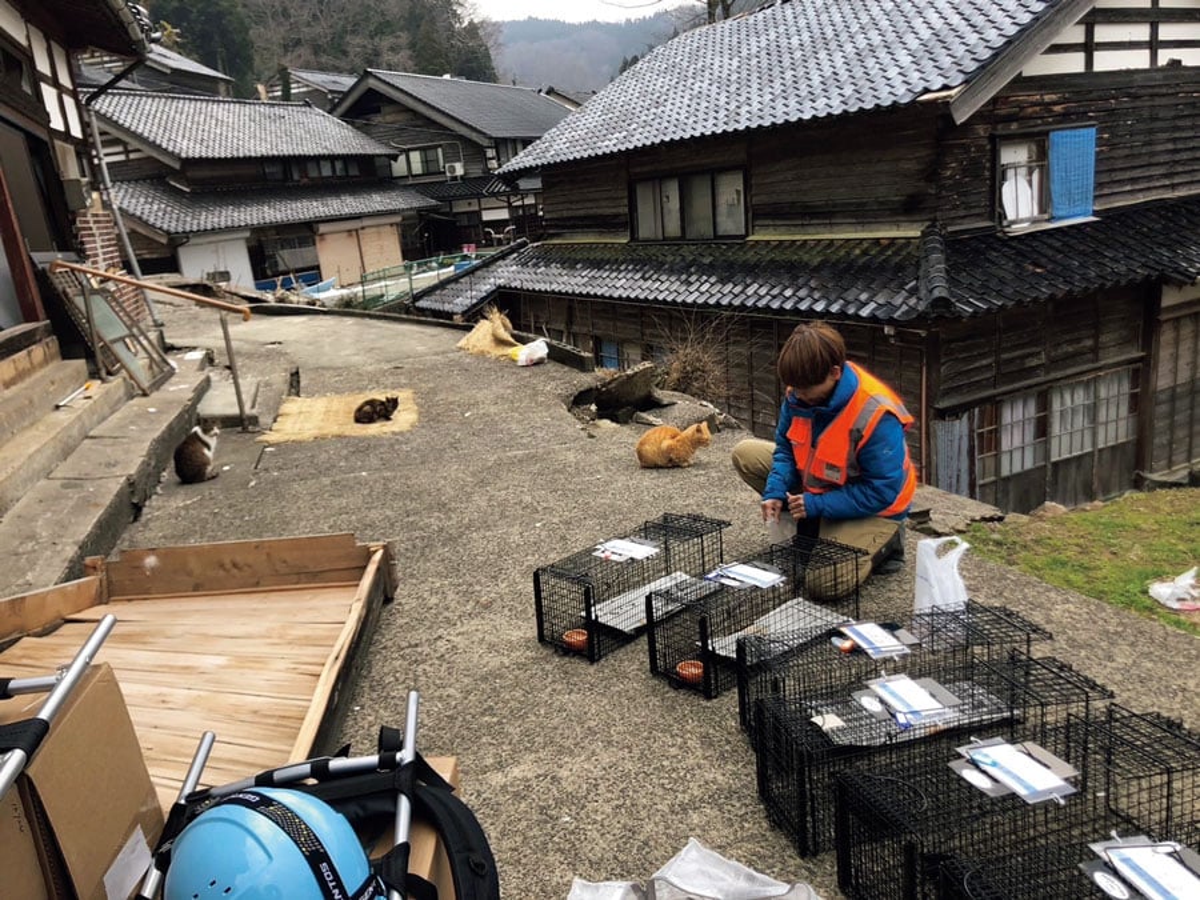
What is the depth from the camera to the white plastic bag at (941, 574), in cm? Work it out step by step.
Edges: (942, 536), (942, 611)
True span across the view ≈ 32.1 cm
Span in the image = 611 - 536 = 75 px
Focal length ≈ 840 px
Depth = focal length * true span / span in the image = 840 * 32.1 / 75 = 359.5 cm
